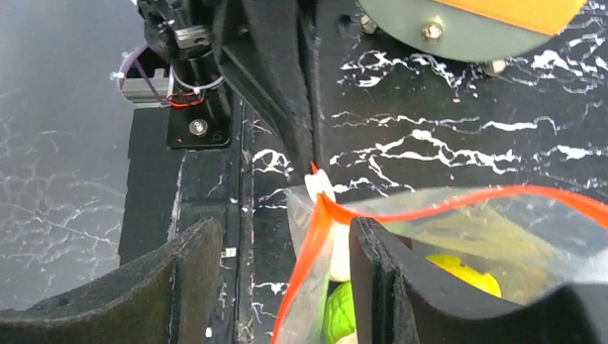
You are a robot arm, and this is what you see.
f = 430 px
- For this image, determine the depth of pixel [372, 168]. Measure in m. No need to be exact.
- 0.45 meters
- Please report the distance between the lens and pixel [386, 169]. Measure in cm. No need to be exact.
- 45 centimeters
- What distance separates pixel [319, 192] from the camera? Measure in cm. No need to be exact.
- 20 centimeters
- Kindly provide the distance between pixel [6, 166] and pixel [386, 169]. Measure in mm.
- 413 millimeters
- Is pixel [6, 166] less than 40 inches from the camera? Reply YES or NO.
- YES
